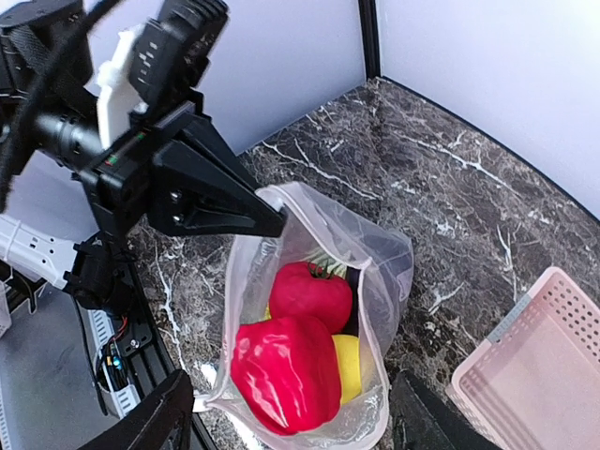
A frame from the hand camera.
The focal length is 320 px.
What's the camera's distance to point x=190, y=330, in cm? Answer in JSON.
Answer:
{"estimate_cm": 45.8}
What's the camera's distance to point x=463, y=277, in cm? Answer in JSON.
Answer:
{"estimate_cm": 41.5}
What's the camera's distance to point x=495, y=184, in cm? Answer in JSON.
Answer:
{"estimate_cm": 48.8}
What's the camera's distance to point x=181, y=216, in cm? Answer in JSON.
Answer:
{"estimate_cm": 18.6}
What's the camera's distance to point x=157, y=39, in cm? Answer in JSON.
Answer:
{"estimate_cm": 10.5}
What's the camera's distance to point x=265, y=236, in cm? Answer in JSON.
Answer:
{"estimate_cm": 20.3}
